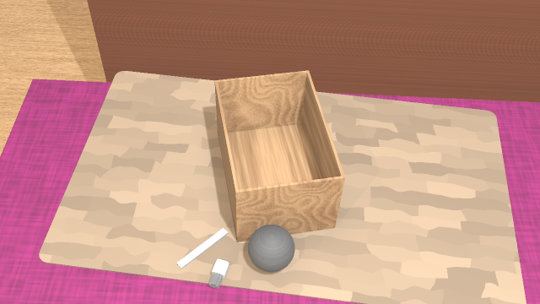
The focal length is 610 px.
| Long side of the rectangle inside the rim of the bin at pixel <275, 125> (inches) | 7.1 |
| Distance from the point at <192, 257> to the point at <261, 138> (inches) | 8.4 |
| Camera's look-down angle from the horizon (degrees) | 50 |
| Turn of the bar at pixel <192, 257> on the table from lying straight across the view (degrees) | 44 |
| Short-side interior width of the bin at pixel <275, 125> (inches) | 4.8 |
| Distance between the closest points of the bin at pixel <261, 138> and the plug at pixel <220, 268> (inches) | 1.4 |
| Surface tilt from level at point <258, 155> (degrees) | 0 |
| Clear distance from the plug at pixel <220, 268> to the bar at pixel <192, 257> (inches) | 0.9 |
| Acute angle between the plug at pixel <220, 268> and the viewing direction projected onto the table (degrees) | 15 |
